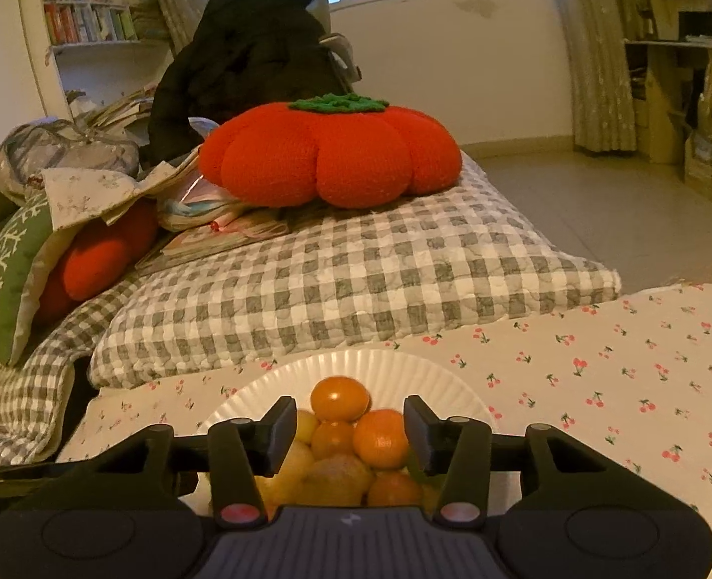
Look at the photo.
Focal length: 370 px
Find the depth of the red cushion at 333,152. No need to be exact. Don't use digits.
Thirty-nine centimetres.
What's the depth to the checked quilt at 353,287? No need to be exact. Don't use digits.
Thirty-three centimetres.
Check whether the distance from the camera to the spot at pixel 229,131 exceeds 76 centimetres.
Nope.
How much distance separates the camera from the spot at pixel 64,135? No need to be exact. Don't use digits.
Seventy-seven centimetres.
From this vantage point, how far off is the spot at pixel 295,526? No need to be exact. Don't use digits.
Five centimetres.
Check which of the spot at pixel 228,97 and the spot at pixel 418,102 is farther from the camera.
The spot at pixel 418,102.
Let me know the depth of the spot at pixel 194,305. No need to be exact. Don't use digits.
Thirty-six centimetres.
